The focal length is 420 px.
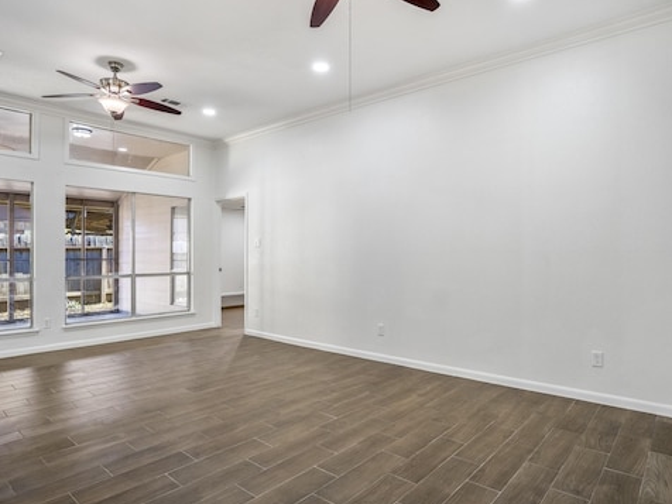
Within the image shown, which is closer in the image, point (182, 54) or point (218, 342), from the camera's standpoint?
point (182, 54)

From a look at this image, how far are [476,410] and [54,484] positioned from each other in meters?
2.89

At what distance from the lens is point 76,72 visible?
4475 mm

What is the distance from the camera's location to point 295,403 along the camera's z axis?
360cm

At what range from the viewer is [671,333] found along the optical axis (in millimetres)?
3211

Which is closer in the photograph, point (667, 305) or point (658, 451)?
point (658, 451)

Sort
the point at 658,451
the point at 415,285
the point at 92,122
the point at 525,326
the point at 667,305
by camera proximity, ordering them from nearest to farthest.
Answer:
the point at 658,451
the point at 667,305
the point at 525,326
the point at 415,285
the point at 92,122

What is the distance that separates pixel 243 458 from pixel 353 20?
3.40 m

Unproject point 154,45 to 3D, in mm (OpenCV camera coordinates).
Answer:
(-1677, -1908, 3889)

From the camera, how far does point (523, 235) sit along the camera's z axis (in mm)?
3916

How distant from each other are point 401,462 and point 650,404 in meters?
2.18

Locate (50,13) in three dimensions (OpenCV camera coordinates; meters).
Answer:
(-2.27, -1.89, 3.34)

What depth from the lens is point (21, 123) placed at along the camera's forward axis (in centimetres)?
545

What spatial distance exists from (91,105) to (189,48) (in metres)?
2.38

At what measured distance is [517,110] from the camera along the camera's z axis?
3963 millimetres

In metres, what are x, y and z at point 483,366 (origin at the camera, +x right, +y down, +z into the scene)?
(1.46, 1.13, 4.16)

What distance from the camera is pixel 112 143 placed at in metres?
6.29

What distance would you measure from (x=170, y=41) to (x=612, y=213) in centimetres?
413

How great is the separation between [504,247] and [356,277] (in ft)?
6.22

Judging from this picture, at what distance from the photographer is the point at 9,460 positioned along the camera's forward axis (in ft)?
8.57

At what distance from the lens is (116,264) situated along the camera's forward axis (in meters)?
6.51

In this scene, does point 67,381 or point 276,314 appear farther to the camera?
point 276,314

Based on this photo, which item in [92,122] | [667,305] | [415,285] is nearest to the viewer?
[667,305]
